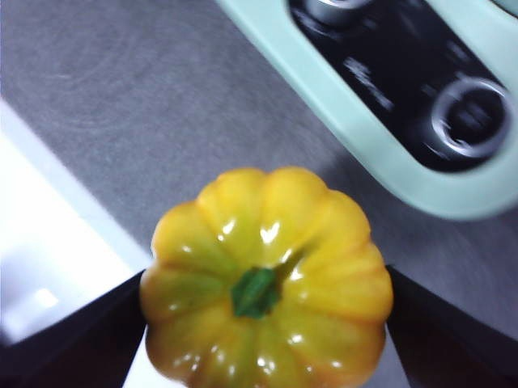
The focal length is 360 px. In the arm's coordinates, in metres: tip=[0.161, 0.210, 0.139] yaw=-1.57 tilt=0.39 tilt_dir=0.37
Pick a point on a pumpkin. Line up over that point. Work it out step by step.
Pumpkin: at (268, 275)
Spot straight below the gripper: (268, 280)
Offset right in the image ≈ 0.004 m
Offset up in the image ≈ 0.009 m
Image right, in the arm's axes = (cos(yaw), sin(yaw)) = (cos(-1.57), sin(-1.57)) = (0.001, -1.000)
Image up, in the arm's axes = (-sin(yaw), cos(yaw)) = (1.000, 0.001)
Move = offset right × image right + offset up × image up = 0.004 × (0.001, -1.000) + 0.009 × (1.000, 0.001) = (0.009, -0.004) m
New position = tip + move = (0.161, 0.210) + (0.009, -0.004) = (0.170, 0.206) m
Distance to move = √(0.009² + (-0.004)²) = 0.010 m
Lined up before moving (within 0.02 m)? 0.010 < 0.02, so yes
